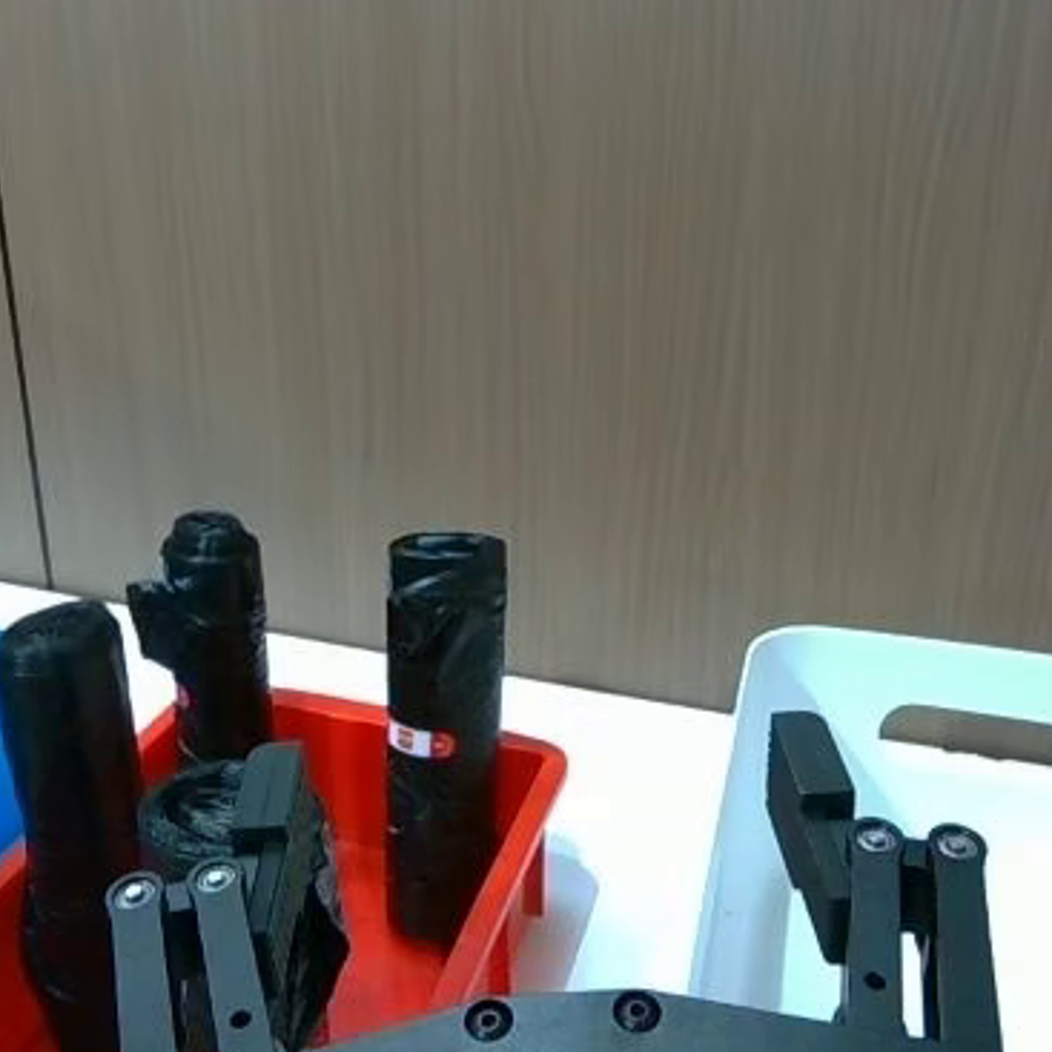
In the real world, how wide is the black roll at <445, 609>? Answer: 4 cm
